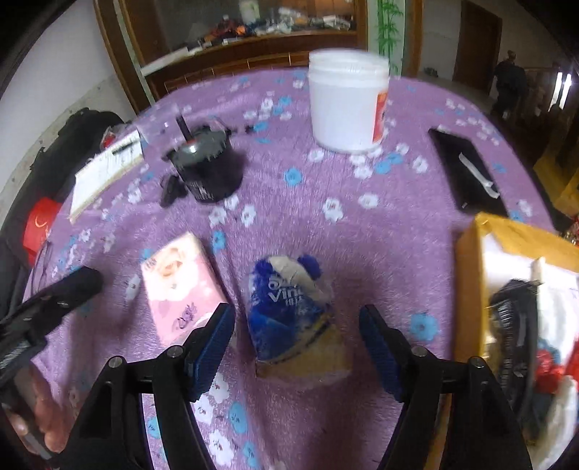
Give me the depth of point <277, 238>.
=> 6.9 in
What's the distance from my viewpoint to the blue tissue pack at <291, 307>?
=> 4.6 in
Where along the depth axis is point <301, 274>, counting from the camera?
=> 5.4 in
